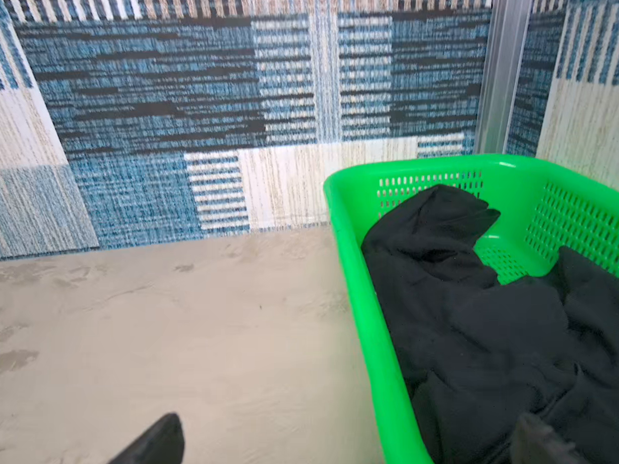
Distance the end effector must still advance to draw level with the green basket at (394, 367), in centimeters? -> 5.5 cm
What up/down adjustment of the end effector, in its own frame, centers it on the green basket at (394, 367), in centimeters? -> 2.9 cm down
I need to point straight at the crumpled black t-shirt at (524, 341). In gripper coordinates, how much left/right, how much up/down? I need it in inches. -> 4.7 in to the right, 2.5 in down
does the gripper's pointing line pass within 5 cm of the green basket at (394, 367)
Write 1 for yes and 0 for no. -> 1
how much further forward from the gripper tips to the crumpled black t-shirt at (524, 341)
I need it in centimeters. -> 11.1 cm
